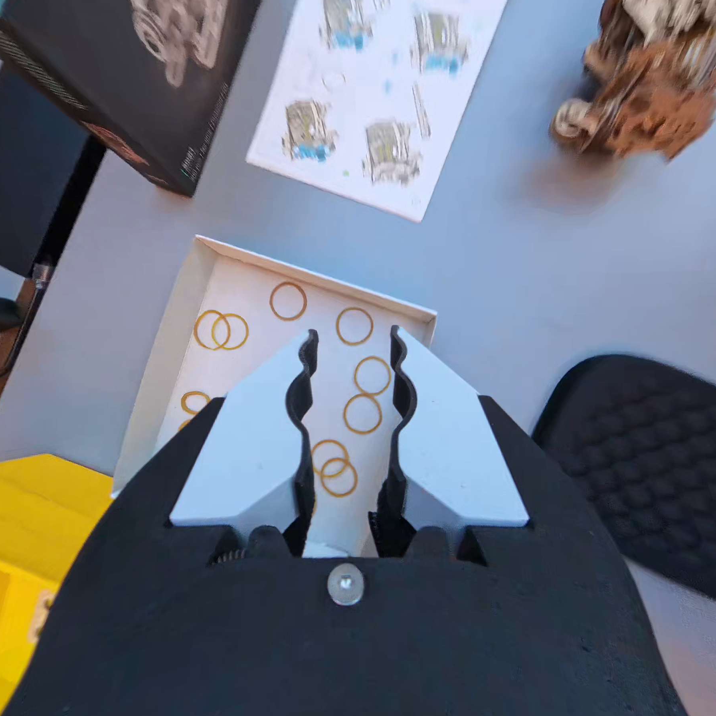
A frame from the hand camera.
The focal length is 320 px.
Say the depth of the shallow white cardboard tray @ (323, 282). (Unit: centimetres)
About 21.9 centimetres

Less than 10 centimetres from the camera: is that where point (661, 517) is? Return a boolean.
False

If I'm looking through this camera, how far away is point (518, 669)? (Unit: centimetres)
About 4.2 centimetres

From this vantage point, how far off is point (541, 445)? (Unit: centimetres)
About 21.6 centimetres

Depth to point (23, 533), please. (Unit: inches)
About 6.5 inches

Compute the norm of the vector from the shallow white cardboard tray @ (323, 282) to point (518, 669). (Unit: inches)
About 8.1 inches

